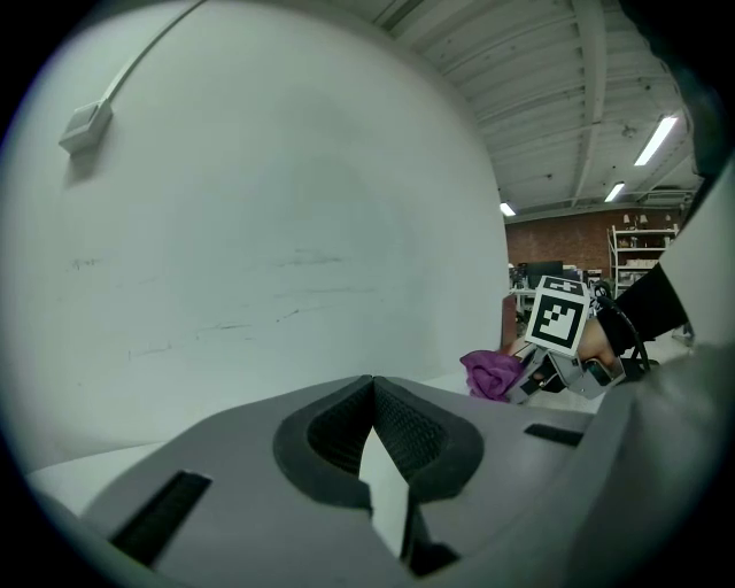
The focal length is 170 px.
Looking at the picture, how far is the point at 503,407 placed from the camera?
0.198 feet

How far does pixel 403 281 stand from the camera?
1.417ft

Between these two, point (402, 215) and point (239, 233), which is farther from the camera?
point (402, 215)

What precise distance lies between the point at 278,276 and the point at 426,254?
1.305 feet

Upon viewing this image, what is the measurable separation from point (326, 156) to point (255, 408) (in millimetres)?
416

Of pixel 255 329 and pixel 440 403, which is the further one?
pixel 255 329

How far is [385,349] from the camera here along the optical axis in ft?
1.304

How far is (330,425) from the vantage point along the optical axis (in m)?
0.066

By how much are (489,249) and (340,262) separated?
0.918 metres

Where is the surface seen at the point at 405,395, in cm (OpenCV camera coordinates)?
(1.9, 5.4, 8.1)

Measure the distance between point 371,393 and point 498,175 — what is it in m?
3.814

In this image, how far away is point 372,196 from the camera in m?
0.374

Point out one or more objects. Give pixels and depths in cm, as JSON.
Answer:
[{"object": "cloth", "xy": [495, 373], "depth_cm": 21.7}]

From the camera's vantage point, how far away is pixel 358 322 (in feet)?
1.165

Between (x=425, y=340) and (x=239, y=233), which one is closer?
(x=239, y=233)

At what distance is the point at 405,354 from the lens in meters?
0.441

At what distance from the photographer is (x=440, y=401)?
0.241ft

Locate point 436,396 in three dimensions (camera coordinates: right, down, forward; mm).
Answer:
(35, 55, 79)
